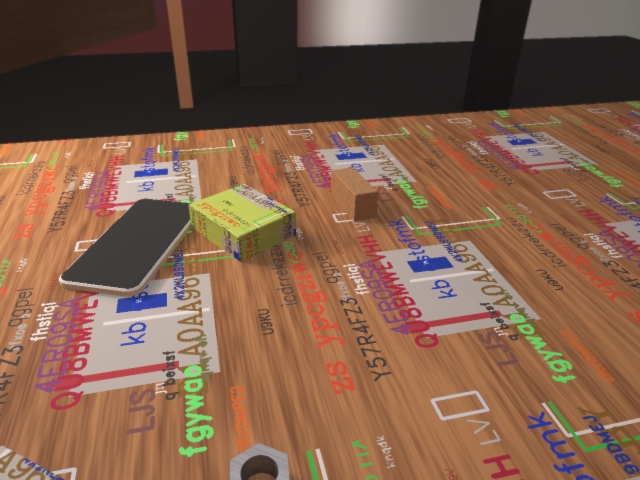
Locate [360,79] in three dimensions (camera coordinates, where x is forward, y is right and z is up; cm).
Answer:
(384.5, 30.1, 119.2)

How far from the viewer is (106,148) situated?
706mm

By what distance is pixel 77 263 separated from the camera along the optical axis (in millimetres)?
463

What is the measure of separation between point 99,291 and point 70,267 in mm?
44

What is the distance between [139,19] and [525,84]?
366.7 cm

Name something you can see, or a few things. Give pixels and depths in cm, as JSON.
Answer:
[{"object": "phone", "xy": [130, 249], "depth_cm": 48.3}]

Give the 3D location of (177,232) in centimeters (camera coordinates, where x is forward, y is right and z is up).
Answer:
(51.0, -14.0, 0.7)

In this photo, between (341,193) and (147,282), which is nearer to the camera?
(147,282)

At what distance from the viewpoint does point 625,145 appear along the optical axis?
2.450 ft

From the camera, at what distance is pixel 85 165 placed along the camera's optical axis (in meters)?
0.66

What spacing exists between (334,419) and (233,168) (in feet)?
1.32

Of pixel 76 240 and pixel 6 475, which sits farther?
pixel 76 240

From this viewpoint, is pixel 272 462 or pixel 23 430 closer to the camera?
pixel 272 462

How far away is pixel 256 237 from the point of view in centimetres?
48.4

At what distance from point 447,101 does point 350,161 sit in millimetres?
2976

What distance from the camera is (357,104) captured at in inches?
131.69

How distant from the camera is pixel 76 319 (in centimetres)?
41.3

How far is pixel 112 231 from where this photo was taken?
0.51 m
